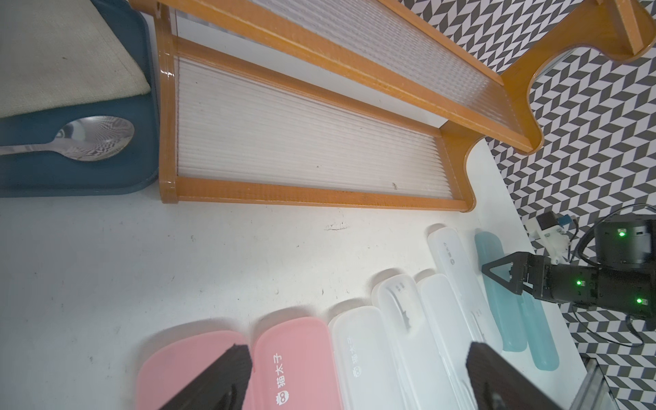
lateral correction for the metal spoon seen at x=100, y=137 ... Left.
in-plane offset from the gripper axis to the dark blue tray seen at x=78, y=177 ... Left: 22.1cm / up: 3.1cm.
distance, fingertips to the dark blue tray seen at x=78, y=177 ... 25.4cm.
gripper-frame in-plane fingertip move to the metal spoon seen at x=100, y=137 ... Left: 20.8cm / up: 5.8cm.
